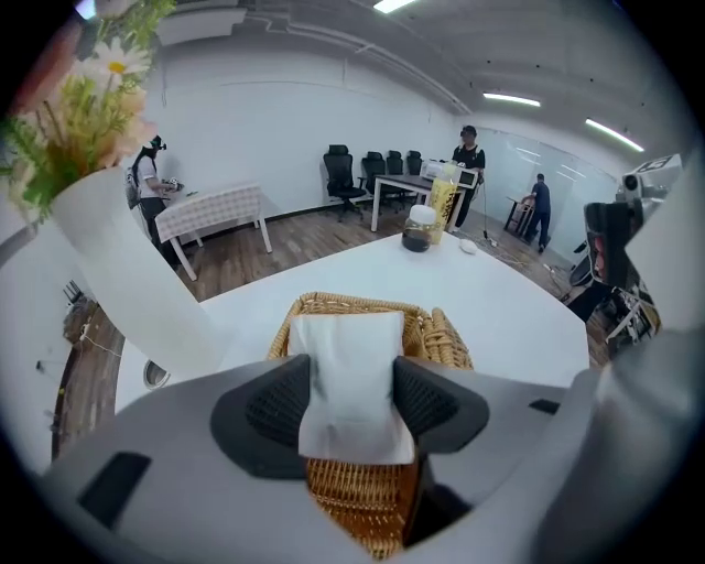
> Does the photo show a white tissue? (Y/N)
Y
